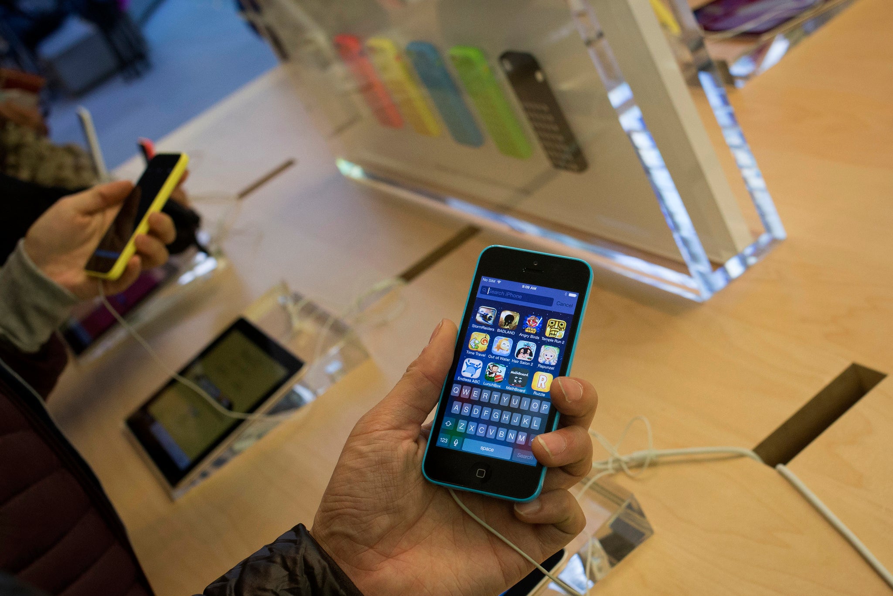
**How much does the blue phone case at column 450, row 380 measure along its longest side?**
About 5 inches

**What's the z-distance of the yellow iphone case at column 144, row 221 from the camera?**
About 27 inches

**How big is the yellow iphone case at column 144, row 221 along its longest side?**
About 5 inches

